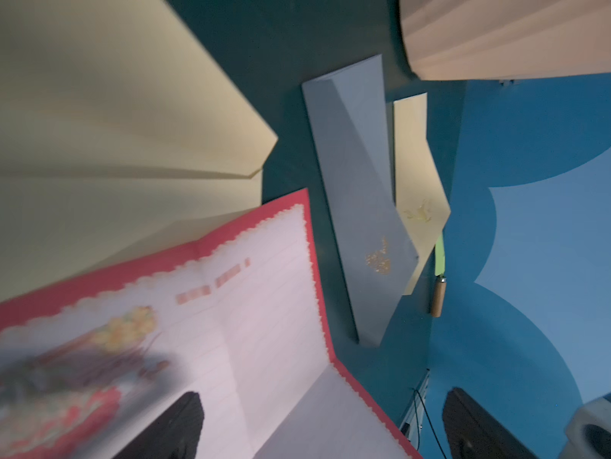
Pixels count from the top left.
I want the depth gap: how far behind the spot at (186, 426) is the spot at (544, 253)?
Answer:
Roughly 41.5 centimetres farther from the camera.
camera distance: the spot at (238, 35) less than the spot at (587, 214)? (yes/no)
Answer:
Yes
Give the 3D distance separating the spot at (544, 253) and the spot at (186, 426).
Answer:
The distance is about 67.7 centimetres.
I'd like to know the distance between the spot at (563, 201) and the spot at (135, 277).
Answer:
Just about 69.6 centimetres.
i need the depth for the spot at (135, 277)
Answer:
The depth is 9.2 centimetres.
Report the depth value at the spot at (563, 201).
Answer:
Its depth is about 47.9 centimetres.
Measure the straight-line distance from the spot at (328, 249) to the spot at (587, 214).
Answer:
Around 59.5 centimetres, point to point.
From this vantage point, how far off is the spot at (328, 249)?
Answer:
Looks like 18.8 centimetres.
